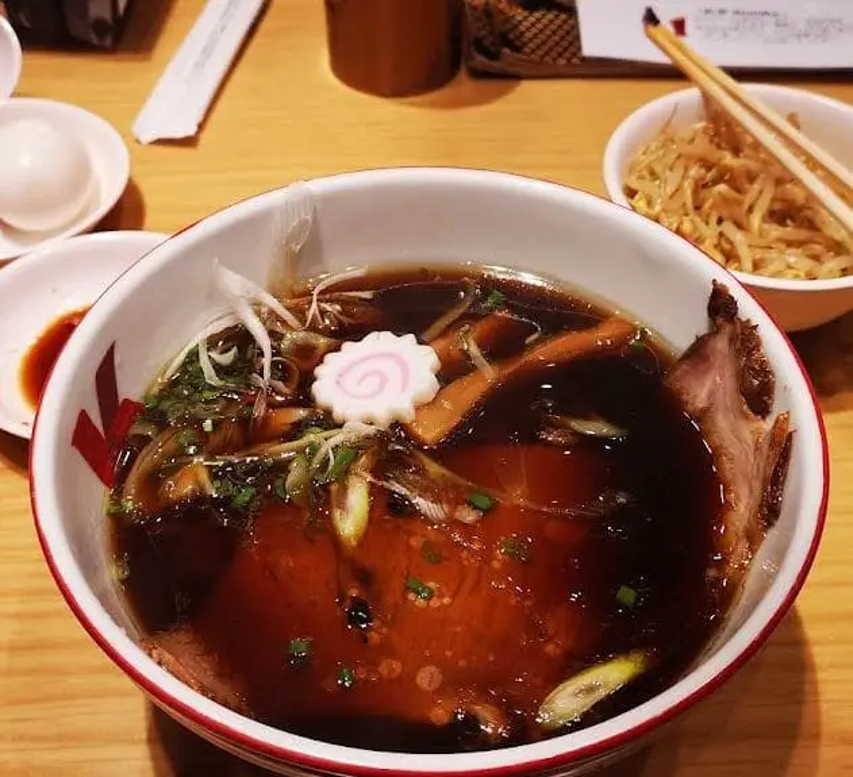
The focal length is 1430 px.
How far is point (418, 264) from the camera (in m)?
0.444
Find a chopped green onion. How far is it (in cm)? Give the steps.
Position in the image: (590, 688)
Opposite edges: (537, 722), (649, 653)
Apparent span = √((649 − 537)² + (722 − 653)²) = 132 px
Actual span ≈ 3.2 cm
Distance = focal length × actual span / apparent span = 1430 × 3.2 / 132 = 34.7 cm
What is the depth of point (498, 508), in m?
0.385
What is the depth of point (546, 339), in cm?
42.9
